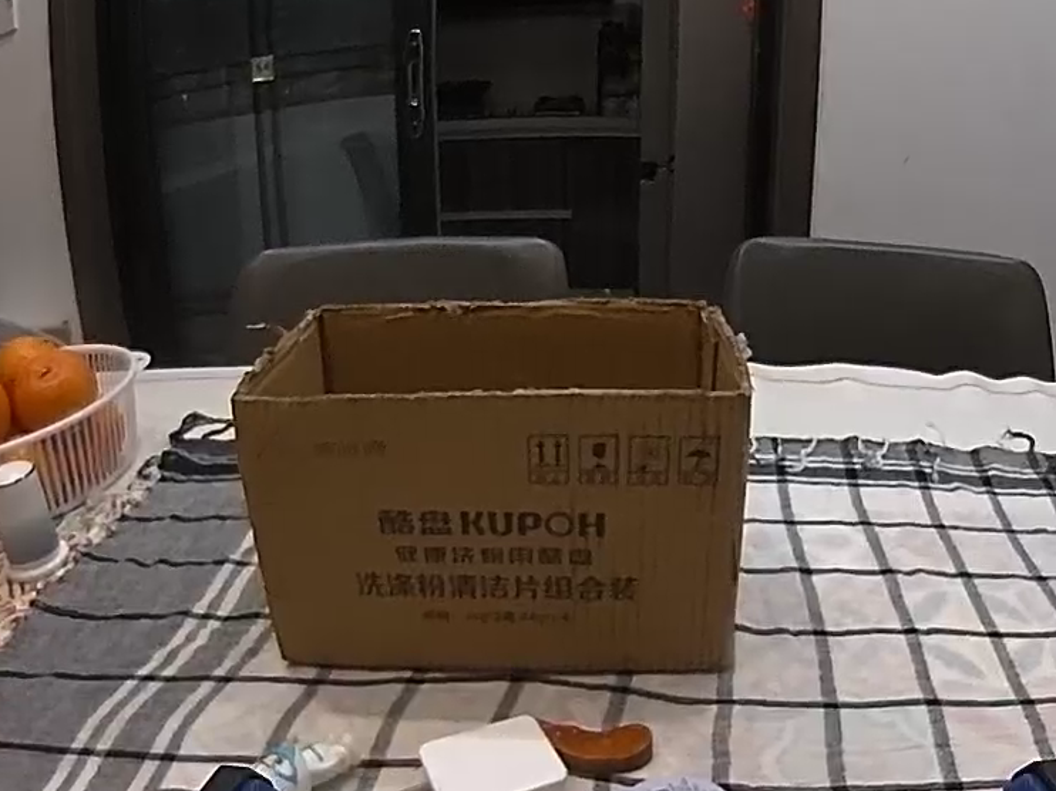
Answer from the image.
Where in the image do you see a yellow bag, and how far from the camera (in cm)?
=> I'd need a view that shows the yellow bag, and this one doesn't.
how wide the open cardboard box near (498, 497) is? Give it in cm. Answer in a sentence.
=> For the open cardboard box near (498, 497), the width is 22.4 centimetres.
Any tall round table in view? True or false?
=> false
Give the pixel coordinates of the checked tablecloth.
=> (910, 620)
